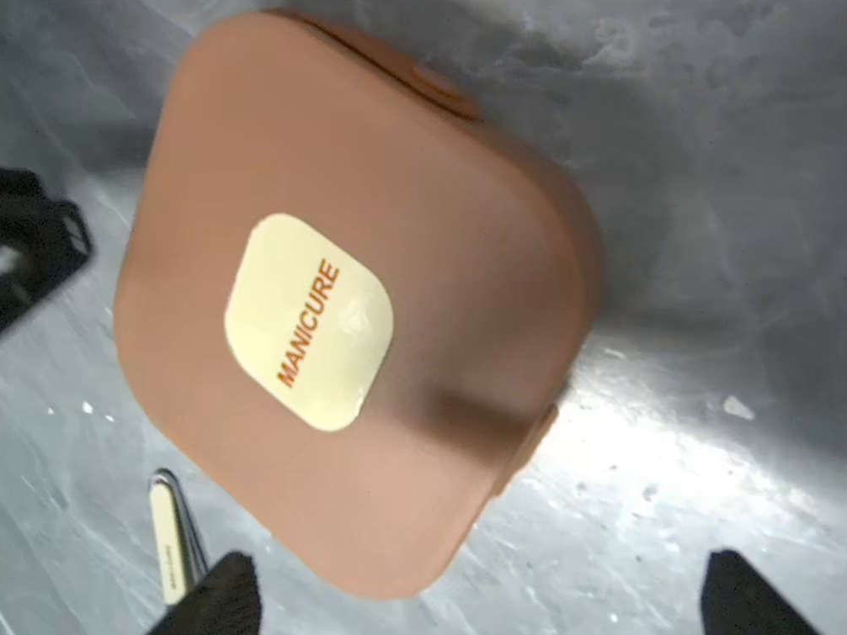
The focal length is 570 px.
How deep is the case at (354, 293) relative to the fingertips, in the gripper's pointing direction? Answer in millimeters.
36 millimeters
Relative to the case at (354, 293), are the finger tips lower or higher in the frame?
lower
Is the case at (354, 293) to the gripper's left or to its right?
left
